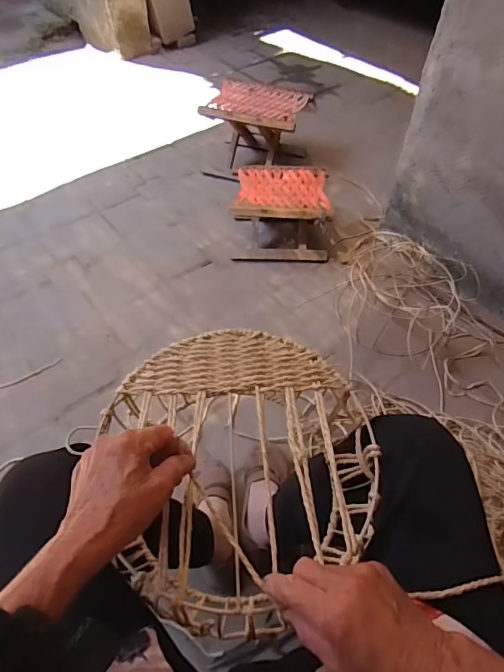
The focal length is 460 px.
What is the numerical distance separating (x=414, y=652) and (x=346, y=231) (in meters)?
1.342

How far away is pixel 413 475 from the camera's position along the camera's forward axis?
1.481ft

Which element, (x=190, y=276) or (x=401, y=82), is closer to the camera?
(x=190, y=276)

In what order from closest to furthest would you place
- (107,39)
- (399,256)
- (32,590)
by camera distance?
(32,590)
(399,256)
(107,39)

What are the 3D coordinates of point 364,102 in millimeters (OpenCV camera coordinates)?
(520, -1081, 2118)

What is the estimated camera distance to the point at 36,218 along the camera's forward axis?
1.480m

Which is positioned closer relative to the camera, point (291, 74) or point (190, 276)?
point (190, 276)

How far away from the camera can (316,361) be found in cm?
52.2

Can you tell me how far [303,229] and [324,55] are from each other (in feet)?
5.322

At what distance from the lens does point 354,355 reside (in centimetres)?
116.4

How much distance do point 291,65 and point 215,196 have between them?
1.303m

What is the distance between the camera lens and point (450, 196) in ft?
3.936

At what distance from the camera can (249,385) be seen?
0.502 meters

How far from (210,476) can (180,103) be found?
1.791 metres

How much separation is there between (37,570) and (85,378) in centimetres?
85.6

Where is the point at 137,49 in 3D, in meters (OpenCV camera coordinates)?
(-0.580, -1.444, 2.311)

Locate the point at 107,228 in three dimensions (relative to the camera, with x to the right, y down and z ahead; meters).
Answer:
(-0.459, -0.339, 1.450)

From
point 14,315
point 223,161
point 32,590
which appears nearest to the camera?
point 32,590

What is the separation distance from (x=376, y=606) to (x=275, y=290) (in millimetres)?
1050

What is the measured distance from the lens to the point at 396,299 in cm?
129.1

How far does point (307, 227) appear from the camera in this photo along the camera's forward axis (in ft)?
4.473

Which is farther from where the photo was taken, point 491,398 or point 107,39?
point 107,39

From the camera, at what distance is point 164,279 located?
1306 millimetres
